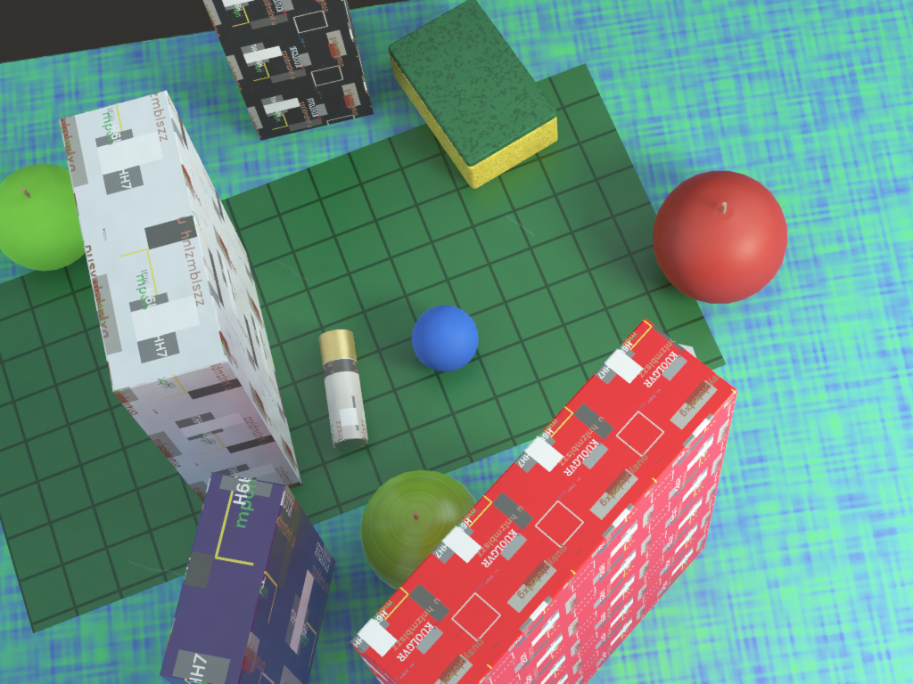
the sponge at (473, 93) depth value (inches):
42.8
estimated 3D distance, the ball at (445, 338) to the box at (176, 297) (inches):
8.6
the ball at (445, 338) vs the box at (176, 297) closest:
box
camera depth of the battery at (343, 389) (inches):
41.1
camera-to-pixel (29, 194) distance (inches):
41.7
direct distance pixel (29, 194)–pixel (632, 591) (inches):
17.3
